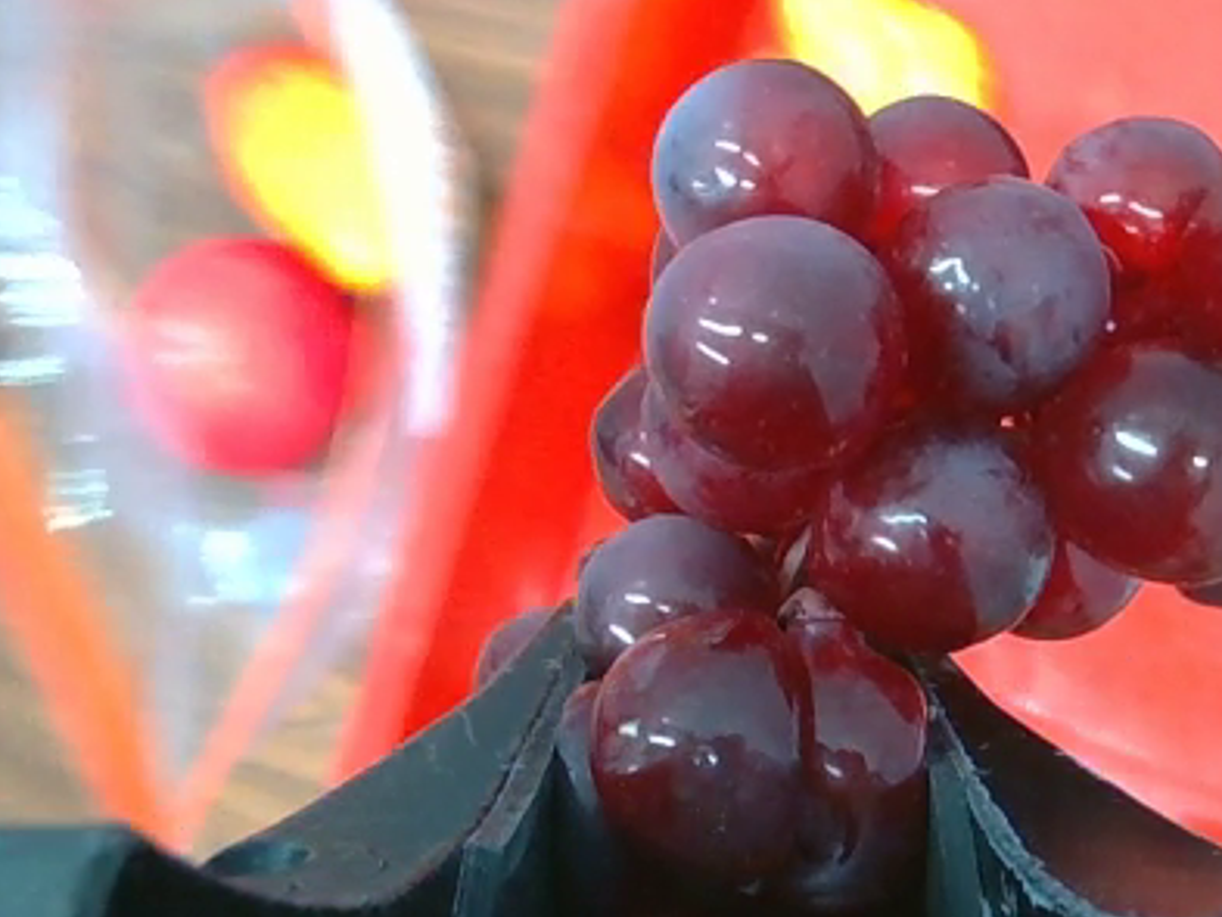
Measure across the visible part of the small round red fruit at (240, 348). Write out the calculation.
Real size ~ 7.6 cm
Endpoints: (240, 237), (240, 474)
Apparent size = 474 - 237 = 237 px
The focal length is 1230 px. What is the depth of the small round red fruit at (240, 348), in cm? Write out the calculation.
Distance from the camera = focal length * real size / apparent size = 1230 * 7.6 / 237 = 39.4 cm
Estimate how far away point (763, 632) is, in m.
0.099
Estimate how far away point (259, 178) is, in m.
0.382
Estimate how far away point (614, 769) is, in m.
0.091
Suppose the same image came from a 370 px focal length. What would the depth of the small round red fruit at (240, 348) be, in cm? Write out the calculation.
Distance from the camera = focal length * real size / apparent size = 370 * 7.6 / 237 = 11.9 cm
